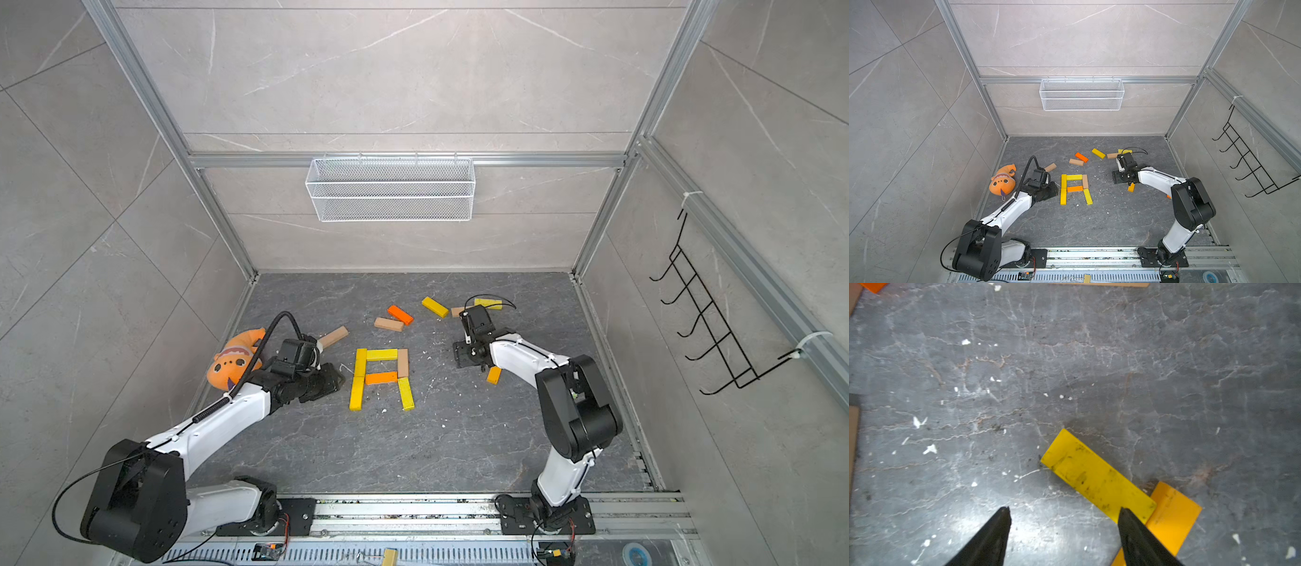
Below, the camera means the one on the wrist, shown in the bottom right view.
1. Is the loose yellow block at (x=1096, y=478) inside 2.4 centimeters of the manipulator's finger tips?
no
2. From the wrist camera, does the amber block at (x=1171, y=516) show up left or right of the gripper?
right
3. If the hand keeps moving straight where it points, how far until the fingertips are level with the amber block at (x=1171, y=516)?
1.6 centimeters
